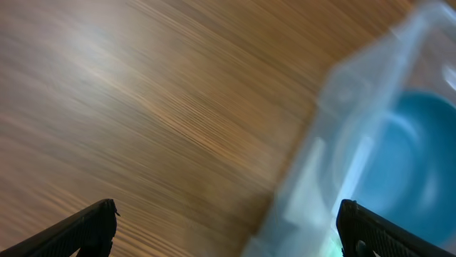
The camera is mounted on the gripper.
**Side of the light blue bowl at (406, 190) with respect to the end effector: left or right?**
Relative to the end effector, the light blue bowl at (406, 190) falls on the right.

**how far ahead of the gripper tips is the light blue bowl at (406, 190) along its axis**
Measured along the approach axis, the fingertips are short of the light blue bowl at (406, 190) by 0.186 m.

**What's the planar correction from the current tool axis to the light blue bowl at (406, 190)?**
Aligning the claw with the light blue bowl at (406, 190) in gripper coordinates takes 0.255 m right and 0.151 m down.

